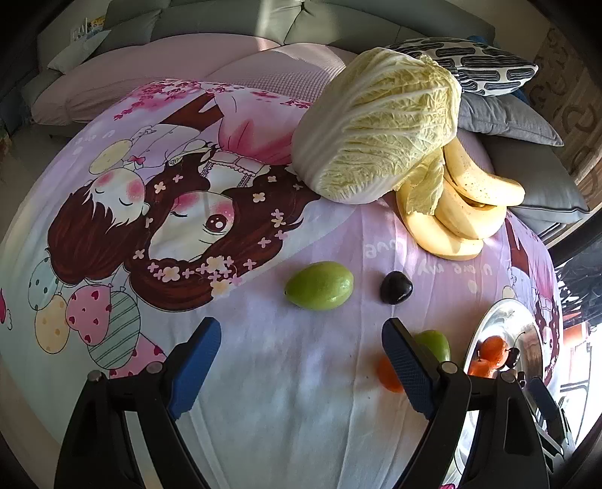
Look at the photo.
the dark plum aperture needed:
3.3 cm
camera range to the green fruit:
17.0 cm
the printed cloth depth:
15.4 cm
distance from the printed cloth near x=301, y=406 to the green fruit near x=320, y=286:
9.8 cm
